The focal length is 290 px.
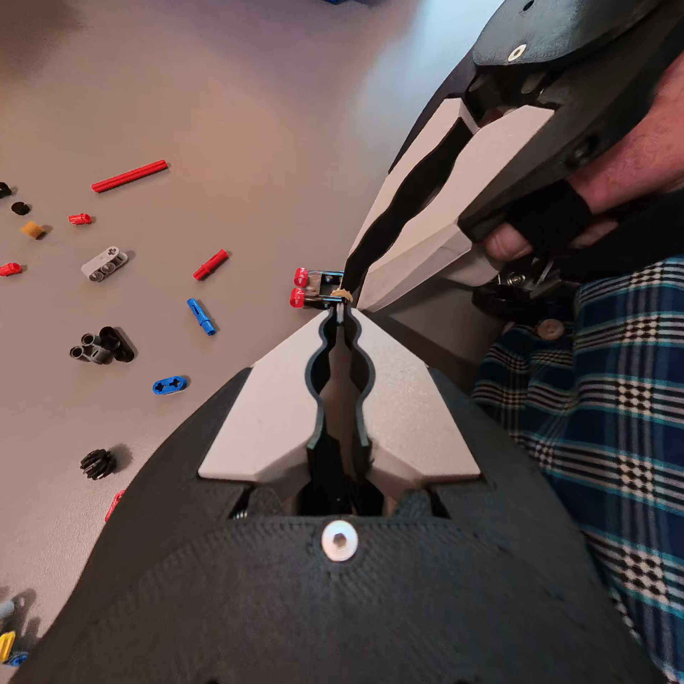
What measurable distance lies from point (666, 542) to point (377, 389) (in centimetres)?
7.1

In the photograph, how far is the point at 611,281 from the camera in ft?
0.31

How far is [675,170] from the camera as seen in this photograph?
0.330 feet

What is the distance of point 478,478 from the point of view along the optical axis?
6.3cm

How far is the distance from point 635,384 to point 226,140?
0.25 meters

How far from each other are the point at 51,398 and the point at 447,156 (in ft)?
0.75

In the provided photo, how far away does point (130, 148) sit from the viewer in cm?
19.8

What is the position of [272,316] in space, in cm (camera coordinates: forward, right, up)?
(16.6, -4.0, 1.5)

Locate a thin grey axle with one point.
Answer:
(340, 317)

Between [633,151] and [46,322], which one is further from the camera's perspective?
[46,322]

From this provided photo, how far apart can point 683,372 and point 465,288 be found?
0.11 meters

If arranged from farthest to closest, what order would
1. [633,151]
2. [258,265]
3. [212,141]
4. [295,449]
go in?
[212,141], [258,265], [633,151], [295,449]

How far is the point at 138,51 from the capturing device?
22.5cm

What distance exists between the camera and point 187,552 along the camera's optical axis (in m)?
0.05

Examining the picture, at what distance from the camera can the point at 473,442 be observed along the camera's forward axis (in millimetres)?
70

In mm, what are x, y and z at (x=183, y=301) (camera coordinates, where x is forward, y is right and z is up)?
(167, -92, 23)

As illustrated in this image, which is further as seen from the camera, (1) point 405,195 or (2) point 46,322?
(2) point 46,322

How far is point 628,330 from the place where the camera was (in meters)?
0.08
